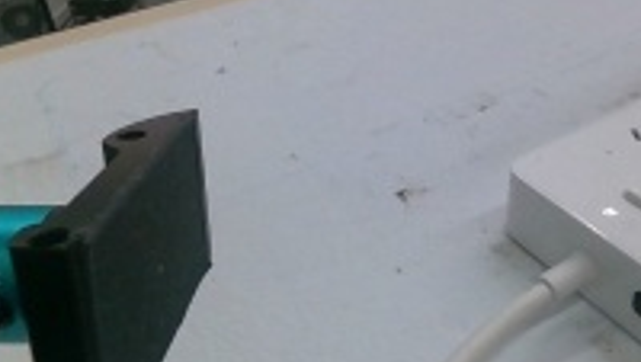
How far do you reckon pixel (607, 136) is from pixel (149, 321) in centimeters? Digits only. 21.3
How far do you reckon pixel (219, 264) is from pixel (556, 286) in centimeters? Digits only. 12.5
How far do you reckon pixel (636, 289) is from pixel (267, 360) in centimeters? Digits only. 11.8
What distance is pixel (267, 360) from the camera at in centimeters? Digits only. 23.0
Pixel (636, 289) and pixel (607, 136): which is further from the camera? pixel (607, 136)
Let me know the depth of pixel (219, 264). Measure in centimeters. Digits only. 27.0
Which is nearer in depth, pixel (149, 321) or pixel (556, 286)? pixel (149, 321)
